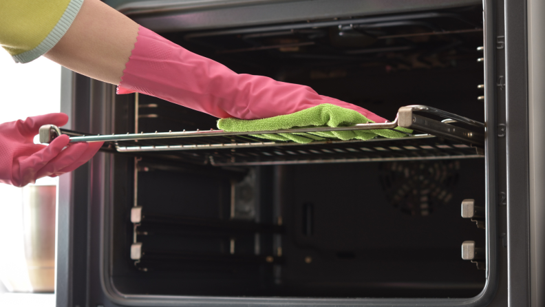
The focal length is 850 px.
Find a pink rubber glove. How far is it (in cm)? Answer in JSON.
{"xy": [214, 85], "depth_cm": 86.2}
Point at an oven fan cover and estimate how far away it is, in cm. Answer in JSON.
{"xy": [419, 184], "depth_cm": 126.5}
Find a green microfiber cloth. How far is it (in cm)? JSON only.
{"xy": [310, 121], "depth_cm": 81.6}
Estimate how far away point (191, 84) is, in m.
0.859
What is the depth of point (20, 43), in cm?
82.2
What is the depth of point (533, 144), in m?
0.862
